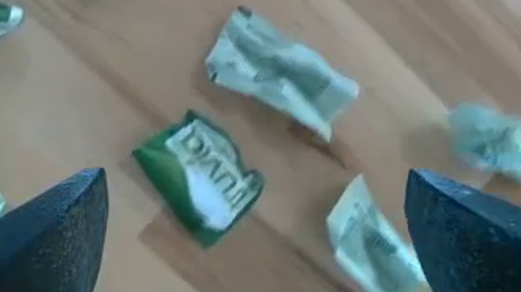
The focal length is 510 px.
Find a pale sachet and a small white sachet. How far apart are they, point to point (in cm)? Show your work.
Pale sachet: pixel (264, 66), depth ≈ 21.0 cm
Small white sachet: pixel (375, 256), depth ≈ 21.7 cm
Difference across the image ≈ 9.3 cm
Depth difference = 21.7 - 21.0 = 0.7 cm
Distance = √(difference across the image² + depth difference²) = √(9.3² + 0.7²) = 9.3 cm
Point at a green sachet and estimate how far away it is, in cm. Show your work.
Location: (187, 159)
Edge pixels: (164, 131), (238, 218)
Span in pixels = √((238 - 164)² + (218 - 131)²) = 114 px
Real span ≈ 4.8 cm
Depth = focal length × real span / span in pixels = 510 × 4.8 / 114 = 21.5 cm
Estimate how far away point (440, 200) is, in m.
0.093
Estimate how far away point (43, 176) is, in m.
0.203
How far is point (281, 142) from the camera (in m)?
0.216
